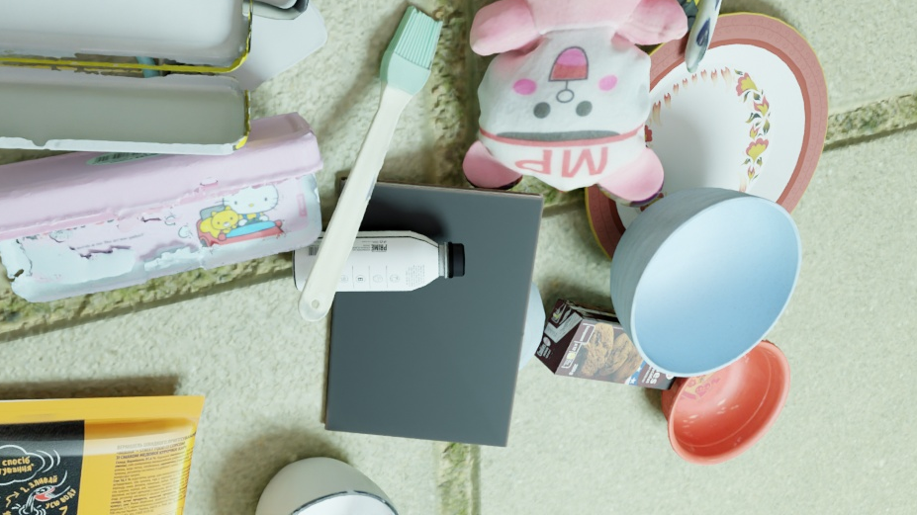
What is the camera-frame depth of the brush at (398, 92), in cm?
59.7
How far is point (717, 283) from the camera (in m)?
0.657
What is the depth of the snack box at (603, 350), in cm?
75.3
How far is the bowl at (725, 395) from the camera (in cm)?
81.8
